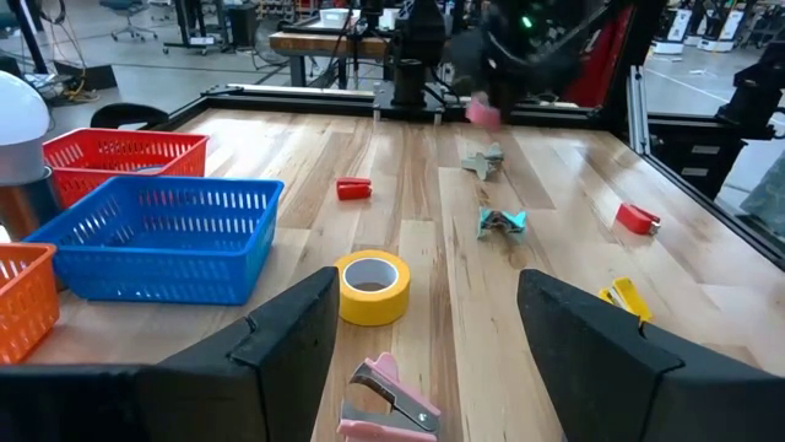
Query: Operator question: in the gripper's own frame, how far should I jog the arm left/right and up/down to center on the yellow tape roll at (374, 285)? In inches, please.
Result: 1.1 in to the left and 3.9 in down
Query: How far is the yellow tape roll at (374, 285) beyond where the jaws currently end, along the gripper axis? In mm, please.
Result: 189 mm
